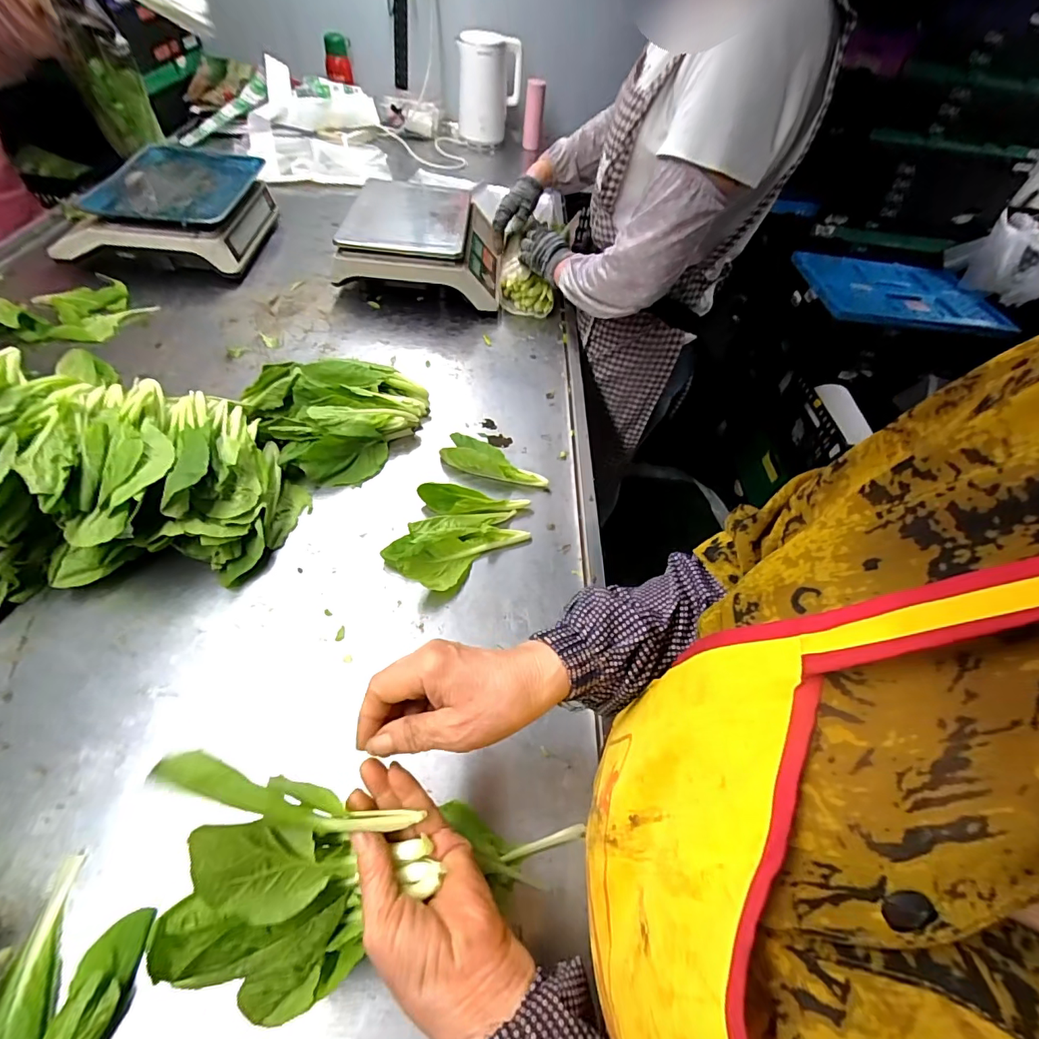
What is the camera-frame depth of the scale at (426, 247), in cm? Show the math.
Edge pixels: (332, 262), (501, 262)
Actual span across the view ≈ 35.3 cm
Span in the image = 501 − 332 = 169 px
Focal length ≈ 470 px
Distance = focal length × actual span / span in the image = 470 × 35.3 / 169 = 98.2 cm
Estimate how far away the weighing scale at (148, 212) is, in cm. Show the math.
Edge pixels: (77, 198), (278, 220)
Actual span across the view ≈ 42.7 cm
Span in the image = √((278 − 77)² + (220 − 198)²) = 202 px
Distance = focal length × actual span / span in the image = 470 × 42.7 / 202 = 99.4 cm
